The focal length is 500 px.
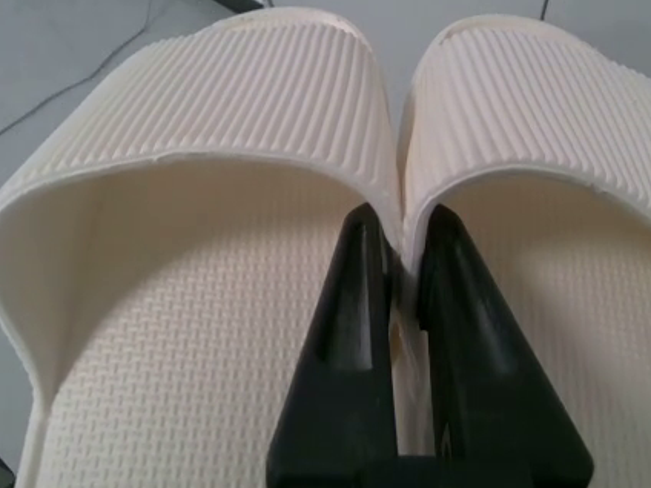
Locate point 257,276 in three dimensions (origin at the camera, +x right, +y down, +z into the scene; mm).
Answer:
(-22, 10, 160)

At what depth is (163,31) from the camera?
4.022ft

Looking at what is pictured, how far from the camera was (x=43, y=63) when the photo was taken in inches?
49.90

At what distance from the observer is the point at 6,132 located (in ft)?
3.972

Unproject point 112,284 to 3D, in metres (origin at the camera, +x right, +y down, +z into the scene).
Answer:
(-0.062, 0.012, 0.149)

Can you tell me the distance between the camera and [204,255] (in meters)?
0.167

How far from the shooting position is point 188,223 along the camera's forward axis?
0.556ft

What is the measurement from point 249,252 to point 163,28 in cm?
124.4

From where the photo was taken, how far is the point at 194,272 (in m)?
0.165

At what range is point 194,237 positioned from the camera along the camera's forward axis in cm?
16.9

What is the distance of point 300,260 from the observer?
0.156 metres
